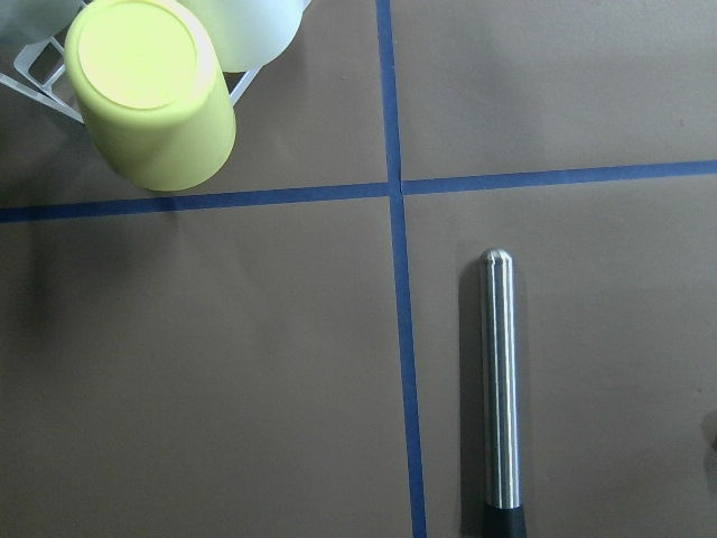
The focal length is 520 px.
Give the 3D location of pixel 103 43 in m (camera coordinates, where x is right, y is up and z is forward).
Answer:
(-0.097, 0.087, 0.198)

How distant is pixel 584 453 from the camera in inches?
14.44

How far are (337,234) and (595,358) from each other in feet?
0.66

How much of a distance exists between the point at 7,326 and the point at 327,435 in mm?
233

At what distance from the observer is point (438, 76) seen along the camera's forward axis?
0.36 metres

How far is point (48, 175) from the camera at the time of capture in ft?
1.17

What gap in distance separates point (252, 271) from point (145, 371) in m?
0.10

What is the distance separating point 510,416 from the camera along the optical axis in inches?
13.64

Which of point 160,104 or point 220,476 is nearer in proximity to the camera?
point 160,104

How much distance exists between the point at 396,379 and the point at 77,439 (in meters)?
0.22

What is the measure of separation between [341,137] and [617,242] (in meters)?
0.21

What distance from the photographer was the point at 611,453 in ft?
1.21

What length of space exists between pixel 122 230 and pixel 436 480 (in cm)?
27.8

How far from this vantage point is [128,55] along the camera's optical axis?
0.657 feet

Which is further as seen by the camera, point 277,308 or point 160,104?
point 277,308

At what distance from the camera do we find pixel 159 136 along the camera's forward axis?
0.21 metres

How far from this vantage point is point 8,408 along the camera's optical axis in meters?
0.36

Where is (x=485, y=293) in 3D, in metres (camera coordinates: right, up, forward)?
(0.085, -0.014, 0.350)

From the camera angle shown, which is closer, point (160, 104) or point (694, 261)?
point (160, 104)

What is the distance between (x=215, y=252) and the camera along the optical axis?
0.36 meters

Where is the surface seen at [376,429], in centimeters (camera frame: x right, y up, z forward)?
(1.2, -11.0, 36.3)
